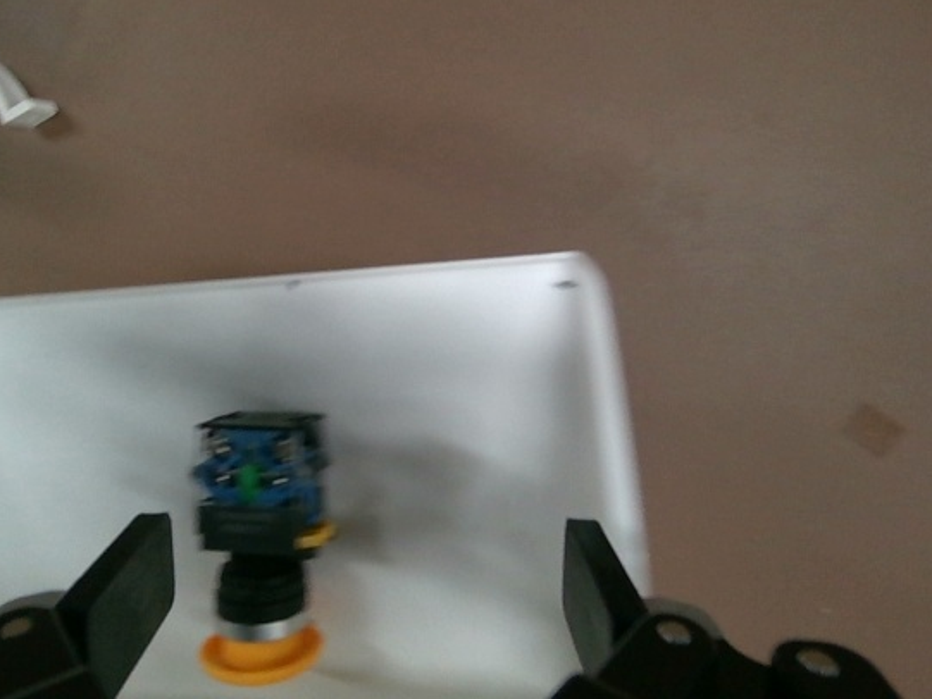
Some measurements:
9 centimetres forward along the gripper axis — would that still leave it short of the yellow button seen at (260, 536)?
no

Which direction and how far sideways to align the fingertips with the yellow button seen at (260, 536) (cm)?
Probably 3.7 centimetres to the left.

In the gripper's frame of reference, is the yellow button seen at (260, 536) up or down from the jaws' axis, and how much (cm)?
Shift 2.0 centimetres down to line up.

